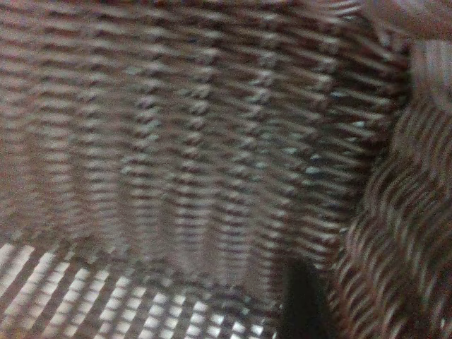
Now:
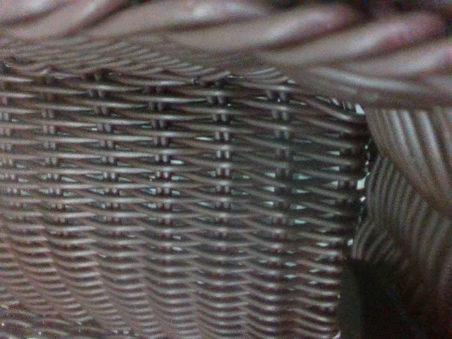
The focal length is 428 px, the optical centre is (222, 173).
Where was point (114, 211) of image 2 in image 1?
[86, 37]
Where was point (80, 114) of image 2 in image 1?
out of view
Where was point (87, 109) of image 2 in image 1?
out of view
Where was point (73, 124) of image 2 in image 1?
out of view
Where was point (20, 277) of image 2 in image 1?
out of view
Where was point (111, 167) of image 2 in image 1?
out of view
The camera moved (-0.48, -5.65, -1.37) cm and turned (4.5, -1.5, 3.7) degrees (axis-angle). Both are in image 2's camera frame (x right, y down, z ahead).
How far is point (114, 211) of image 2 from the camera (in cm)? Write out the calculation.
Match in image 1: (86, 37)
Lens distortion: small
Corrected for the turn = (86, 37) rotated by (-4.5, 1.5, -3.7) degrees = (94, 82)
Parallax in y = 82 - 211 = -129 px
Pixels from centre = 82 - 173 = -91 px
Depth = (focal length × move down - pixels from centre × move ahead) / parallax = (428 × (-5.65) - (-91) × (-1.37)) / (-129) = (-2418.2 - 124.67) / (-129) = -2542.87 / (-129) = 19.7 cm
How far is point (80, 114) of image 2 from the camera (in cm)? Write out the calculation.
Match in image 1: out of view, so can't triangulate
Depth ≈ 18.8 cm
